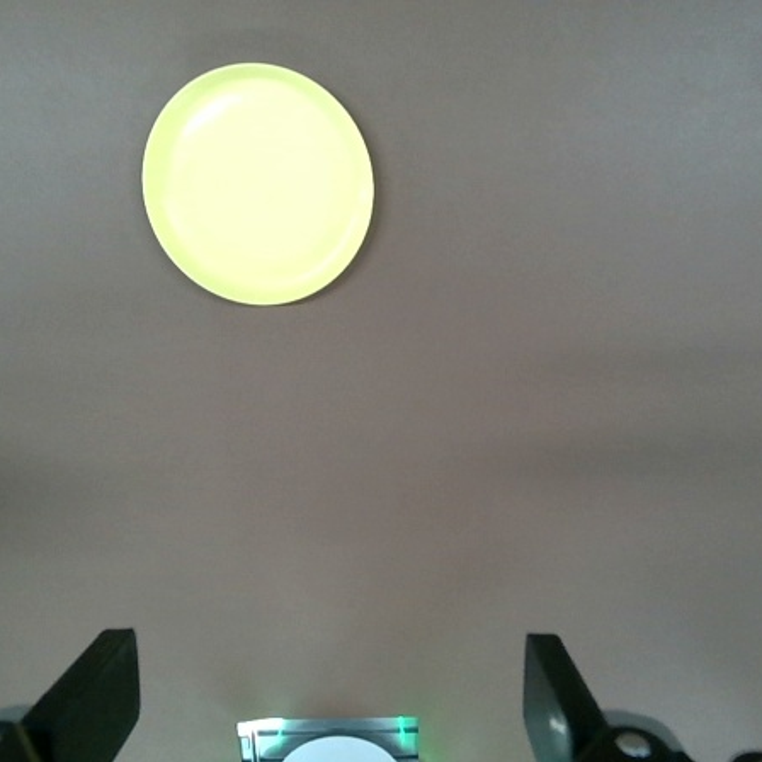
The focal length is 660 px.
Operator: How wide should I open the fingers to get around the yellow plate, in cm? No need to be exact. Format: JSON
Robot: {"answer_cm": 19}
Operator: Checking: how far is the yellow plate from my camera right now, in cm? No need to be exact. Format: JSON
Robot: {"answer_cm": 54}
